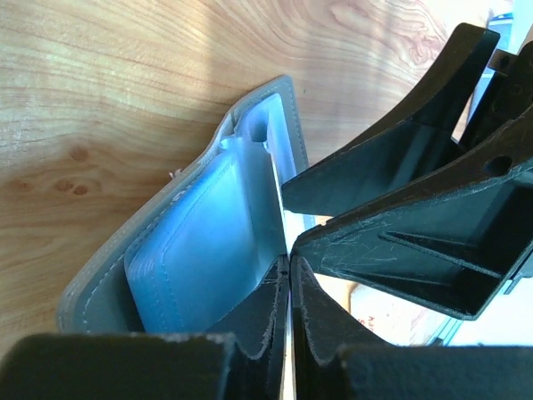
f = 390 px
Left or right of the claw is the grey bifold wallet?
left
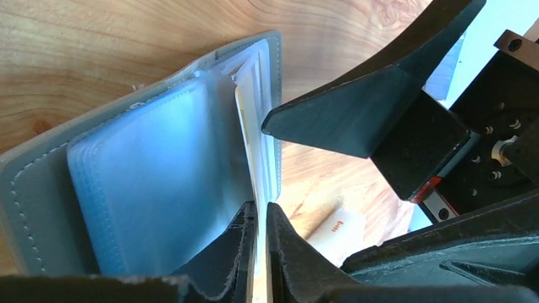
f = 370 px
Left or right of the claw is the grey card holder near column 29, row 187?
left
